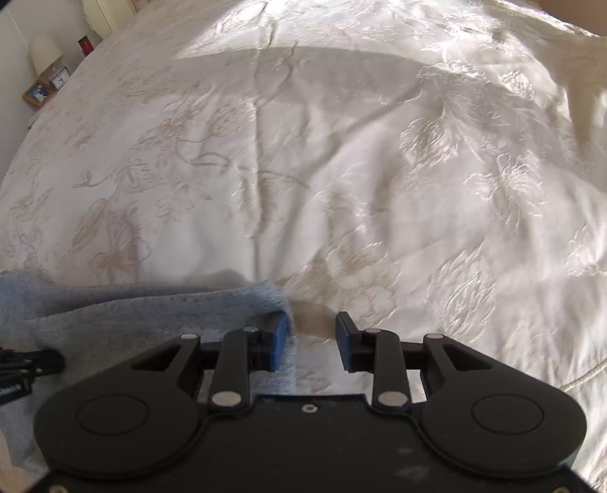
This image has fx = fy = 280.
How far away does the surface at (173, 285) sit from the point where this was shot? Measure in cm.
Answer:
about 17.9 cm
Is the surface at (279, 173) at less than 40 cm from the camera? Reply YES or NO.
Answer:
YES
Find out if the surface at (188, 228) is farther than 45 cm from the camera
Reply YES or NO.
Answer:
NO
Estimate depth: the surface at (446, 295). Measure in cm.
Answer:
about 15.6 cm
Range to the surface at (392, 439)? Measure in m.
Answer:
about 0.044 m
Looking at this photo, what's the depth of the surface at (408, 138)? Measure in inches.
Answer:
about 8.3 in
